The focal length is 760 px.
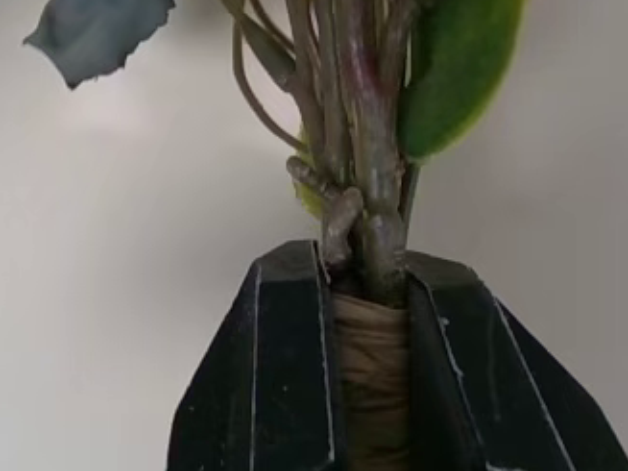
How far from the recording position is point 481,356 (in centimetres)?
7.3

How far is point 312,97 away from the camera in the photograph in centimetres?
9.5

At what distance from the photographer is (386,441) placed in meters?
0.08

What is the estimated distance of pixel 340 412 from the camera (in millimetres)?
65

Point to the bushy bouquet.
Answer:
(367,123)

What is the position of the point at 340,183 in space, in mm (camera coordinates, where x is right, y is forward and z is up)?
(3, 93, 6)

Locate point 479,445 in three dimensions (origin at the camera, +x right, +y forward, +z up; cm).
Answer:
(1.4, 6.5, -1.7)

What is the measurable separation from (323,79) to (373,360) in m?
0.03

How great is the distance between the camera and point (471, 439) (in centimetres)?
6.5

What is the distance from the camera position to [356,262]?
9.3 cm

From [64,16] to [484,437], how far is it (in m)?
0.09

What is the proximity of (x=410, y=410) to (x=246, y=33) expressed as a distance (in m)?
0.06

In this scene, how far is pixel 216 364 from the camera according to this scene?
7.2cm

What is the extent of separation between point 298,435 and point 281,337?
0.042ft

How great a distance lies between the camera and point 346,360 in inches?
3.28
